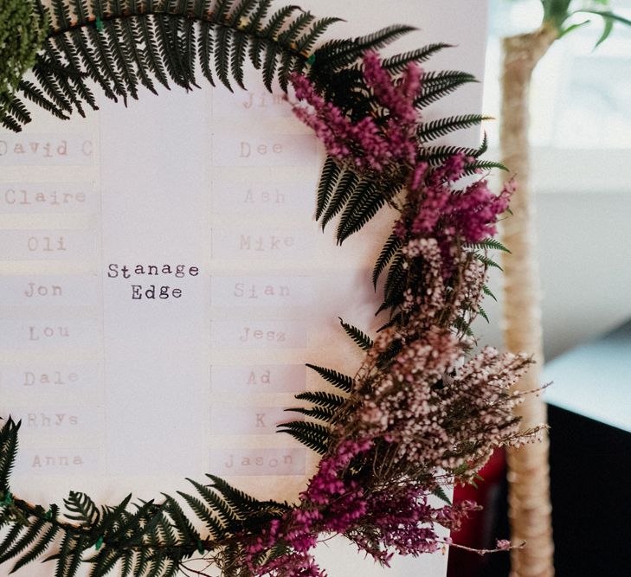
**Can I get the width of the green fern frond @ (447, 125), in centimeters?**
approximately 0.7 cm

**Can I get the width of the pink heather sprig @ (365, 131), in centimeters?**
approximately 5.4 cm

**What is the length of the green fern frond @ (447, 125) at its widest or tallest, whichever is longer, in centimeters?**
approximately 3.7 cm

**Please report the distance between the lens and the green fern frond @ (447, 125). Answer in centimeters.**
approximately 40.9 cm

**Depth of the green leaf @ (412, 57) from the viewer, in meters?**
approximately 0.400 m

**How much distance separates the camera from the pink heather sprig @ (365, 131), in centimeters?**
approximately 38.6 cm

